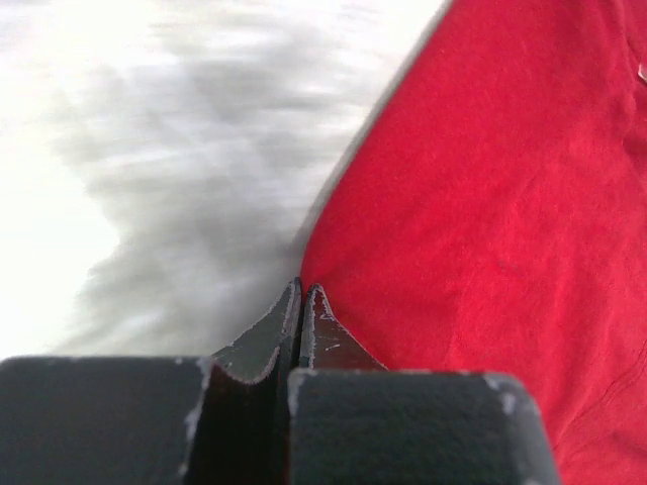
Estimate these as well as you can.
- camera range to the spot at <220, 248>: 14 cm.
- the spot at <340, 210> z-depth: 15 cm.
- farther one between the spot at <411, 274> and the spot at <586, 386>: The spot at <586, 386>.
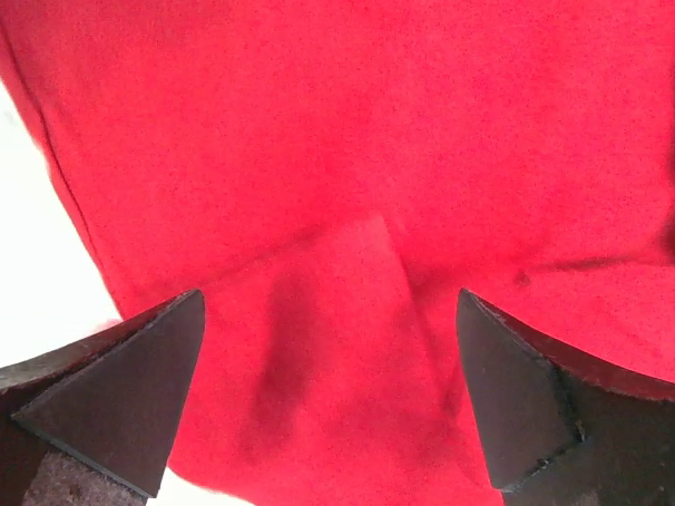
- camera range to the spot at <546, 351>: 9 cm.
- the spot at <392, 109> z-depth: 18 cm.
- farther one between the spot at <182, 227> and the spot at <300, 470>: The spot at <300, 470>.
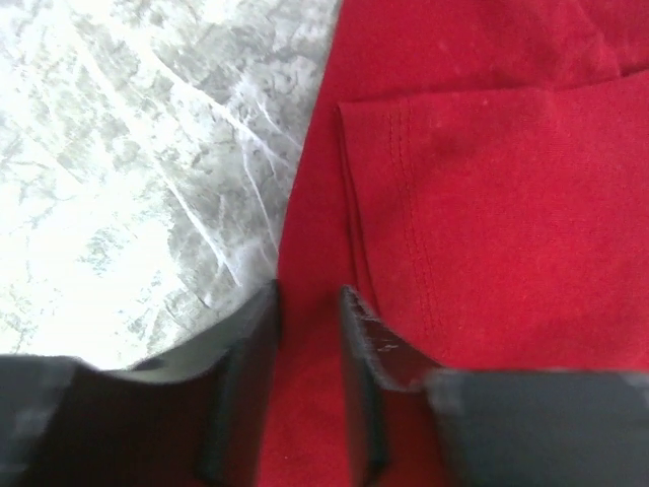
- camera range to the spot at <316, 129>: 14 cm.
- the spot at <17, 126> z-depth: 13 cm.
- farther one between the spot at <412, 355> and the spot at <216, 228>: The spot at <216, 228>.
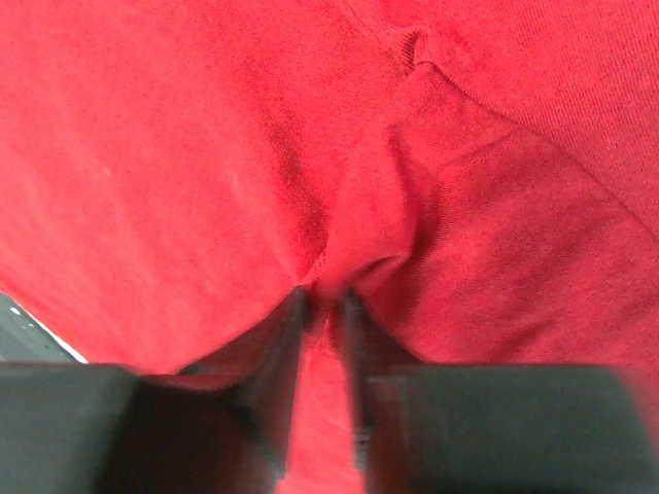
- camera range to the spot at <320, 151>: 14 cm.
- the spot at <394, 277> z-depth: 15 cm.
